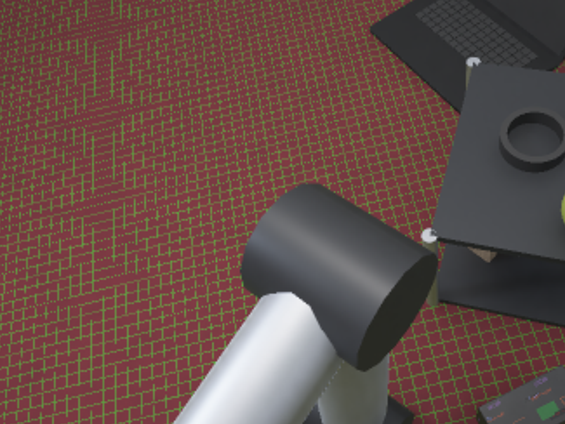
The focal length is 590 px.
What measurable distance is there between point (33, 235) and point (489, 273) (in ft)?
2.825

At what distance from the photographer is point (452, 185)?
30.85 inches

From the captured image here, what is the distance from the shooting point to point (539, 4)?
3.701ft

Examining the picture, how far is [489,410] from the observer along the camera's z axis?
762mm

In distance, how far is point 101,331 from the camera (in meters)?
1.077

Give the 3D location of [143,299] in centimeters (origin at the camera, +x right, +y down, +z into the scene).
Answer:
(-23.9, 15.8, 108.8)

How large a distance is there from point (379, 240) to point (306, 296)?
6.3 centimetres

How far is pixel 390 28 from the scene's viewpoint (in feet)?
4.163

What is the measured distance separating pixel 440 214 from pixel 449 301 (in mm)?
225

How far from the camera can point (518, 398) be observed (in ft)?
2.492

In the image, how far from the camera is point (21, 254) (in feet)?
3.951

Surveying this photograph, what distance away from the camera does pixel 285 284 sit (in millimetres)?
409

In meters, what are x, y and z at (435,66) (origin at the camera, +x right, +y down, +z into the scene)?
(0.315, -0.297, 1.186)
